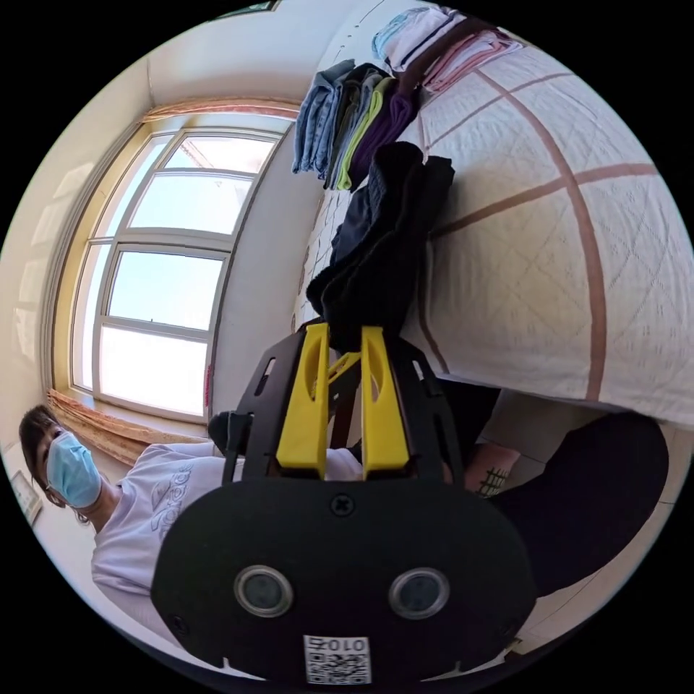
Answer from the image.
The 3D distance between the spot at pixel (215, 296) and the spot at pixel (292, 184) comes to 1.04 m.
The depth of the spot at pixel (203, 372) is 1.39 m.
The photo places the spot at pixel (292, 184) at a depth of 1.22 m.
